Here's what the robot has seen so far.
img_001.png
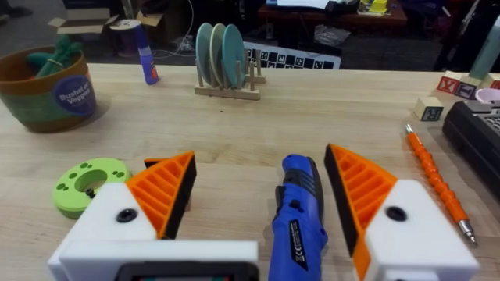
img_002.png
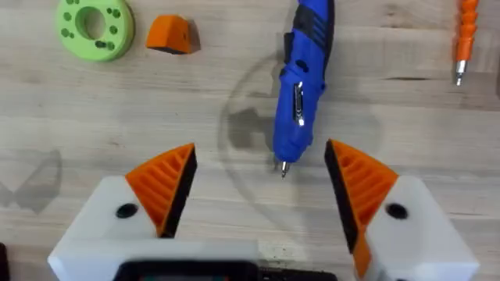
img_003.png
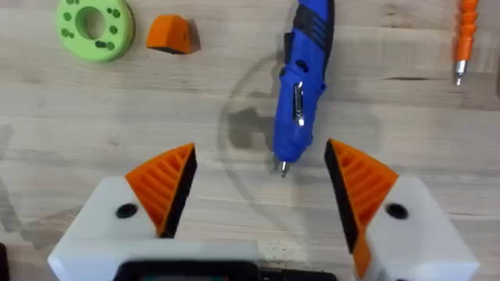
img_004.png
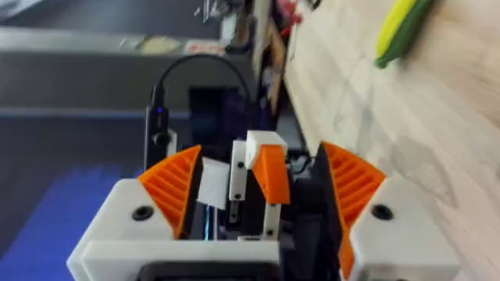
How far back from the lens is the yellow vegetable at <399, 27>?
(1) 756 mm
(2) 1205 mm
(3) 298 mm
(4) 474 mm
3
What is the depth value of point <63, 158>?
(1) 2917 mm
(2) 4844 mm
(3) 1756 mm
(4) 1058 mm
1
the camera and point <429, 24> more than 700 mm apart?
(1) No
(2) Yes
1
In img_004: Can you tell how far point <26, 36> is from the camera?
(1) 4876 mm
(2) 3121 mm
2
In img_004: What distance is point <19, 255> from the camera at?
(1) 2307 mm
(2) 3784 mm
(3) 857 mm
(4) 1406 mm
1
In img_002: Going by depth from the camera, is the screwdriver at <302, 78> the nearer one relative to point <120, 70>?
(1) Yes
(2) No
1
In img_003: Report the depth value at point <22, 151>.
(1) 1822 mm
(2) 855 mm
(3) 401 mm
3
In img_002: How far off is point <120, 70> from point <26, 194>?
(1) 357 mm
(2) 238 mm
2
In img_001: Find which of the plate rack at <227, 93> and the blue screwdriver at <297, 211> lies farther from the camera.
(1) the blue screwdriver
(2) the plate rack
2
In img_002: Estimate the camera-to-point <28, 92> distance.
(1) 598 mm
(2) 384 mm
2
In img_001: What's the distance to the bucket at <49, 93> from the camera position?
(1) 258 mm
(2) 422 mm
2
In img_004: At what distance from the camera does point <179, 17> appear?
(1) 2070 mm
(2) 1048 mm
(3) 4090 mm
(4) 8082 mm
3
